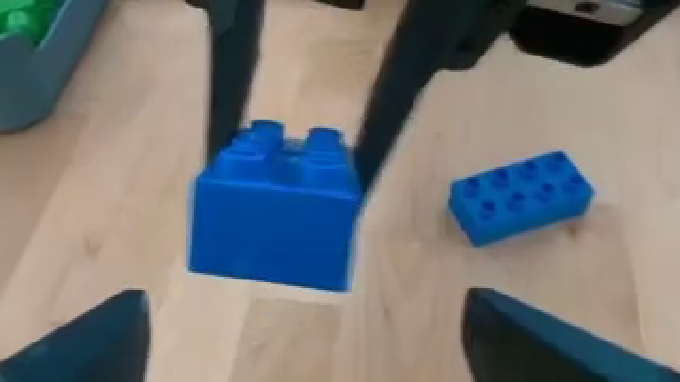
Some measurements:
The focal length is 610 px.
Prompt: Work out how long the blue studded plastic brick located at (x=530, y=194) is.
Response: 6.5 cm.

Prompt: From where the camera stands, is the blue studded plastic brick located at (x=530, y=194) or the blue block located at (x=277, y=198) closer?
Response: The blue block.

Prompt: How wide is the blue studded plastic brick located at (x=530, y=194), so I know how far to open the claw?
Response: 3.6 cm.

